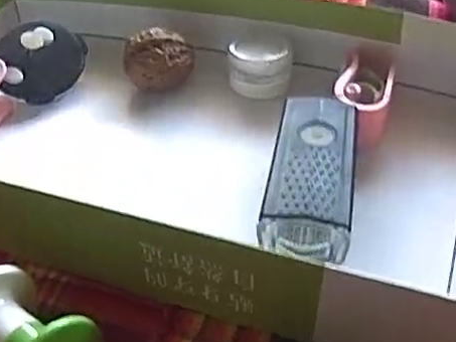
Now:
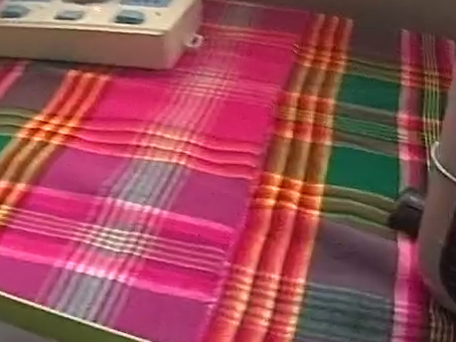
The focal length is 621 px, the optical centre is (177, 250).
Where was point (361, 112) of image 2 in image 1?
out of view
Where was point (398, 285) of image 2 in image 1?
[430, 16]
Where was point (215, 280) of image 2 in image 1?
hidden
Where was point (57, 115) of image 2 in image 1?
out of view
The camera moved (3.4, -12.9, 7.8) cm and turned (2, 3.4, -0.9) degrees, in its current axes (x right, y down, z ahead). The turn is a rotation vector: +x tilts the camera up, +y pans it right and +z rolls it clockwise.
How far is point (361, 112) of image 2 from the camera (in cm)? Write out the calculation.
Match in image 1: out of view, so can't triangulate
Depth by eye ≈ 32.6 cm
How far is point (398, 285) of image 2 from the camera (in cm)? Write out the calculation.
Match in image 1: (430, 16)
Lens distortion: too large to triangulate
Depth by eye ≈ 23.5 cm
